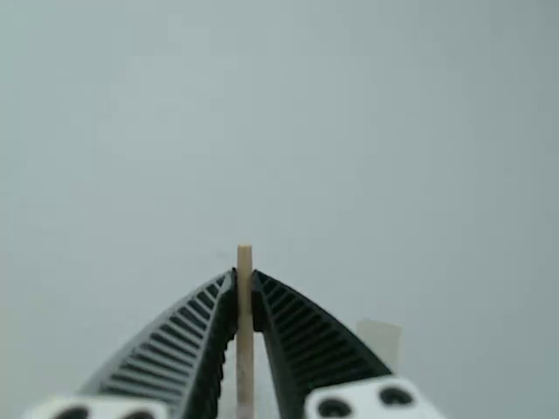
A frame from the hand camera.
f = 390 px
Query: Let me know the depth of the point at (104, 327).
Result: I'd estimate 415 millimeters.
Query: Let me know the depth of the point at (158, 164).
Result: I'd estimate 461 millimeters.
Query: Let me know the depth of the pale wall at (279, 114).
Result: I'd estimate 498 millimeters.
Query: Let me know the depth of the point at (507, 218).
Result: I'd estimate 527 millimeters.
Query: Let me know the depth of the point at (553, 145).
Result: I'd estimate 553 millimeters.
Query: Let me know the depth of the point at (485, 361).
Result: I'd estimate 486 millimeters.
